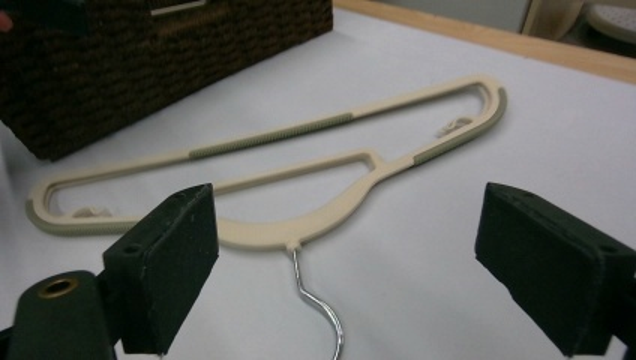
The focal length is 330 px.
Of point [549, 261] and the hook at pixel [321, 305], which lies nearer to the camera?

Point [549, 261]

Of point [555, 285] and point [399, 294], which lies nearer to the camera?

Point [555, 285]

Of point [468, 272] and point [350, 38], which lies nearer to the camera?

Point [468, 272]

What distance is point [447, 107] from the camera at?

298 mm

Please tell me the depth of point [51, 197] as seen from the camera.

278 mm

